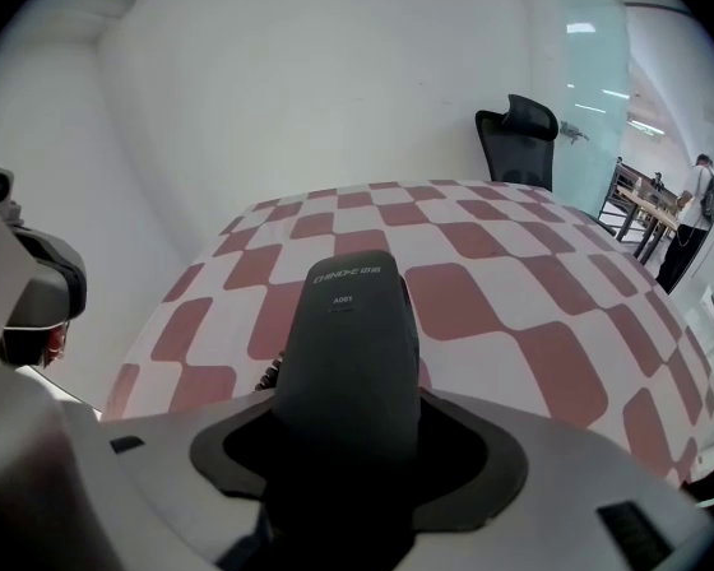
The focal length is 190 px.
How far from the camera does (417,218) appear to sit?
265 mm

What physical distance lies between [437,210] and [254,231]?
30.7 centimetres

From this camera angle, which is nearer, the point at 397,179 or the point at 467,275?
the point at 467,275

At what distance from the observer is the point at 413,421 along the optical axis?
0.225 ft

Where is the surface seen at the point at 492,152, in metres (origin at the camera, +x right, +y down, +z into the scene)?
(0.615, -0.607, 0.673)

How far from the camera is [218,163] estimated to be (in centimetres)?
73.6

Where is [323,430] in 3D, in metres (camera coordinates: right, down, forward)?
(-0.014, 0.061, 0.069)

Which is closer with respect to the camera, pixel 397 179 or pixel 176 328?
pixel 176 328

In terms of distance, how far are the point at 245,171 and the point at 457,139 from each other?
3.428 feet

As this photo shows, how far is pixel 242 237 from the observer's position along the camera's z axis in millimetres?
296

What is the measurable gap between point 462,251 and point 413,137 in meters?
0.876

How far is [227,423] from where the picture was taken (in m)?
0.063

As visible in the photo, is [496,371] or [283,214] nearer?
[496,371]

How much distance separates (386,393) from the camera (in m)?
0.074

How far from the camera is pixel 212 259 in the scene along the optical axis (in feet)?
0.852

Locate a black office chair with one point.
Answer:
(523, 133)

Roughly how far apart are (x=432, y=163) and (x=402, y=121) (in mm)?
253

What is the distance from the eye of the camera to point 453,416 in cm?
7.1
